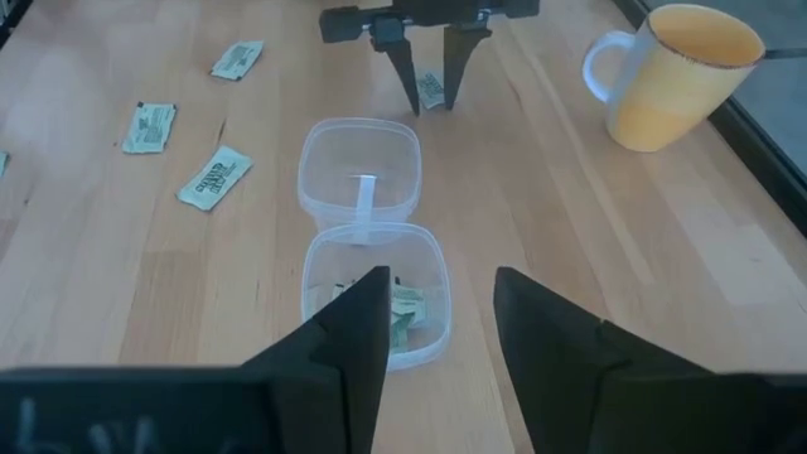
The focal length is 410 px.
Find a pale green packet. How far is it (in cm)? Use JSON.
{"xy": [228, 165], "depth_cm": 35.2}
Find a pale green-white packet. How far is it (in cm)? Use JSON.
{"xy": [149, 128], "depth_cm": 37.3}
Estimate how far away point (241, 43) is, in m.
0.455
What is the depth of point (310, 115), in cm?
39.6
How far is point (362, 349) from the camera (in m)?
0.068
